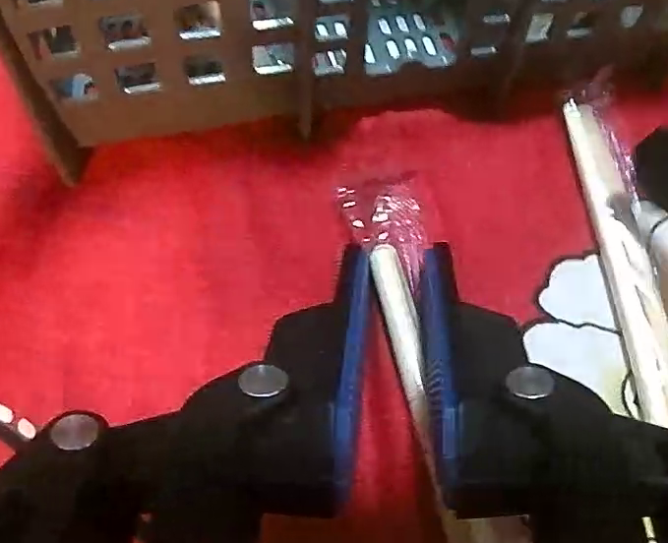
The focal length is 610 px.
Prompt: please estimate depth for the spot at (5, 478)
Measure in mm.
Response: about 64 millimetres

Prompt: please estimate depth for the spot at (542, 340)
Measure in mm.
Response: about 116 millimetres

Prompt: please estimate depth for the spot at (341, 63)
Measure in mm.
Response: about 122 millimetres

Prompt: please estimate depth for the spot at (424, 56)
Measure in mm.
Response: about 128 millimetres

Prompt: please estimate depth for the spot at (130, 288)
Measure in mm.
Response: about 112 millimetres

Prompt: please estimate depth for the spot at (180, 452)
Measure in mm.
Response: about 70 millimetres

